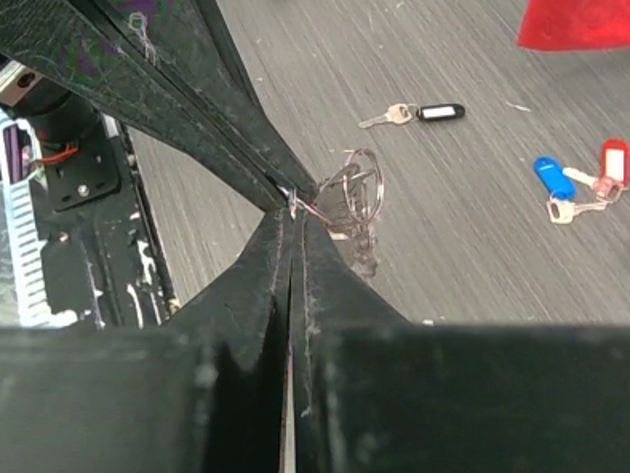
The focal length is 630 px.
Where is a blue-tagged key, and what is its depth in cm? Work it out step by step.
Pixel: (557, 182)
Edge pixels: (541, 157), (568, 199)
Span in the image = sqrt((568 - 541)^2 + (199 - 157)^2) = 50 px
Physical span: about 4.5 cm
Distance from the camera = focal length * physical span / span in the image = 630 * 4.5 / 50 = 56.7 cm
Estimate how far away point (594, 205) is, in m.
0.56
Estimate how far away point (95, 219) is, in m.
0.61
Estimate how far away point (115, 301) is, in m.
0.56
